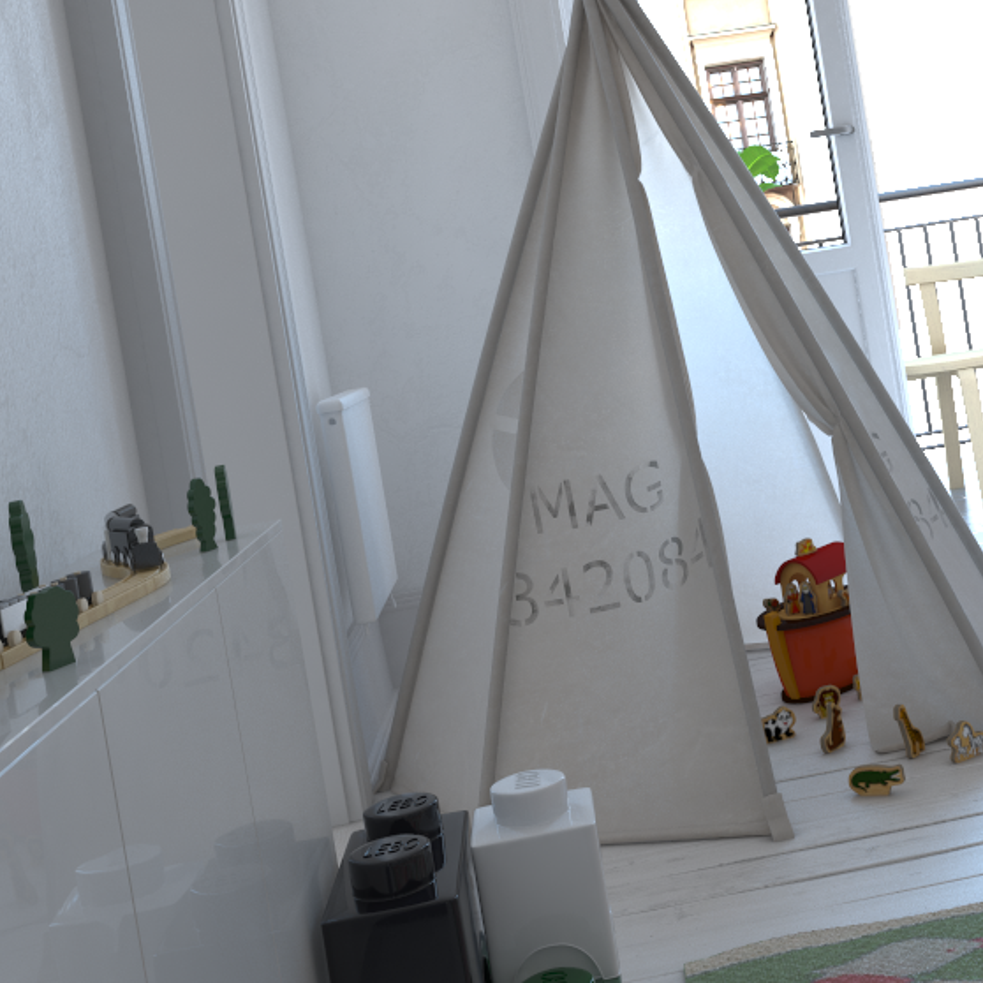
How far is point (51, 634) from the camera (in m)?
0.895
